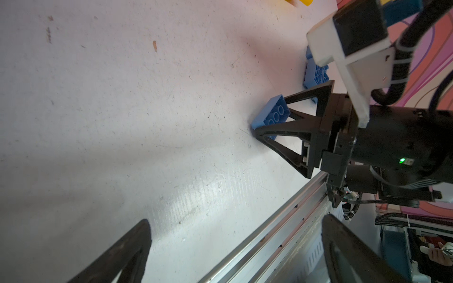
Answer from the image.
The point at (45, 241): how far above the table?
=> Approximately 0.0 in.
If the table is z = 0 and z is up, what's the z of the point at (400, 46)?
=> Approximately 5.7 in.
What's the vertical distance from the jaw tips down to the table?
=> Approximately 2.8 in.
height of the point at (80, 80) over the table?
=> Approximately 0.0 in.
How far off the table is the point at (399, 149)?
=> Approximately 5.3 in.
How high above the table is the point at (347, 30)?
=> Approximately 4.8 in.
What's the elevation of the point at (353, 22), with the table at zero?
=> Approximately 4.9 in.
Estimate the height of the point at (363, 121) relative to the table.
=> Approximately 4.5 in.
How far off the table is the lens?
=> Approximately 5.9 in.
